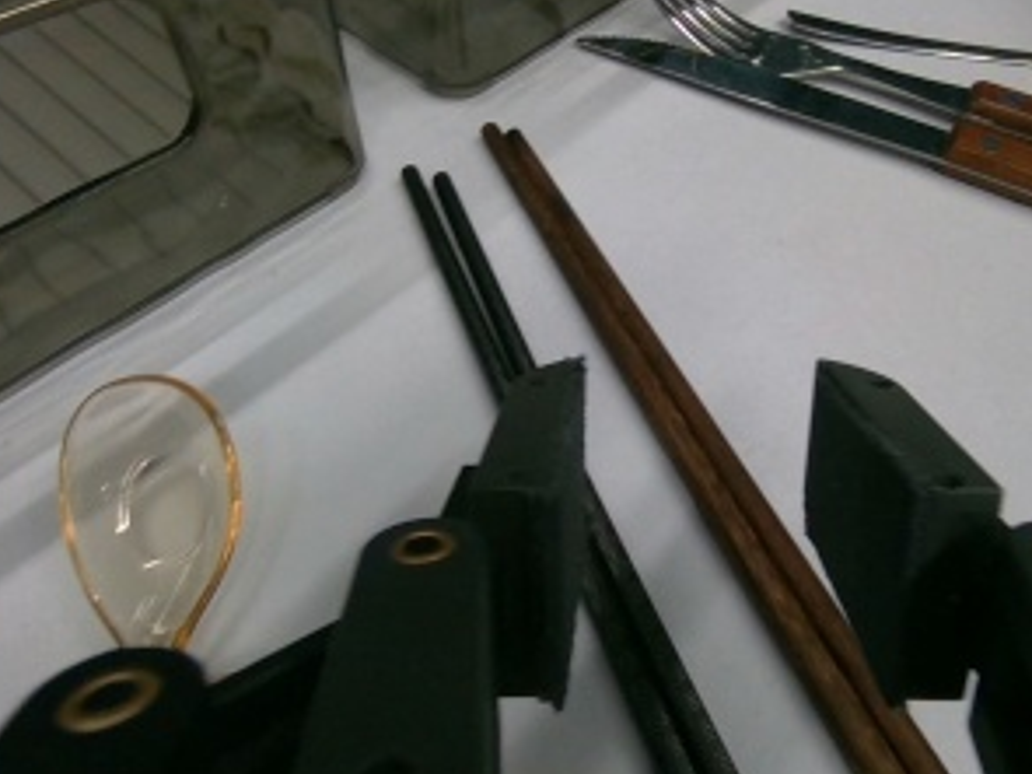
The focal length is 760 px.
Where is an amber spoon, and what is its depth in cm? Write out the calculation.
Pixel: (152, 499)
Endpoints: (61, 513), (239, 513)
Size in the image = 239 − 61 = 178 px
True size ≈ 3.1 cm
Depth = focal length × true size ÷ size in the image = 760 × 3.1 ÷ 178 = 13.2 cm
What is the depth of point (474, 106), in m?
0.20
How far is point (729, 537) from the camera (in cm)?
14.2
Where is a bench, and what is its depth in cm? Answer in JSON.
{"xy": [1030, 429], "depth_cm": 16.7}
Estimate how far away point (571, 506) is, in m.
0.08
